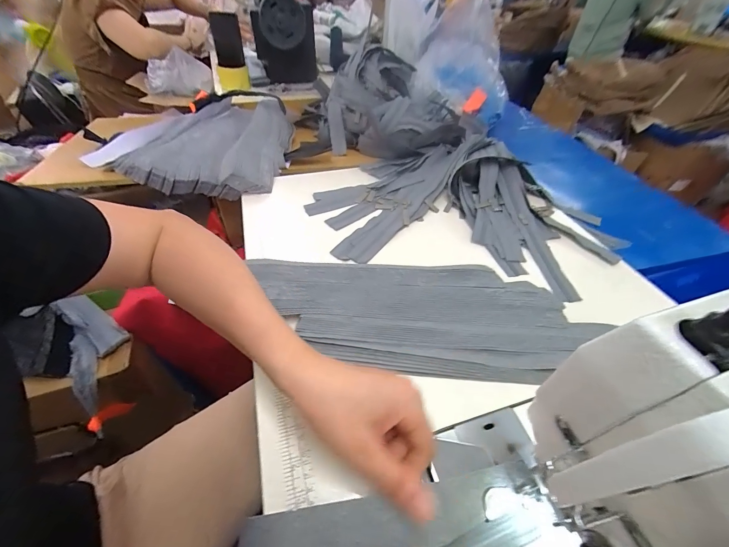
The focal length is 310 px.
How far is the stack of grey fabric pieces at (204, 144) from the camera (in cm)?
64.8
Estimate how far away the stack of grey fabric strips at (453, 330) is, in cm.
35.9
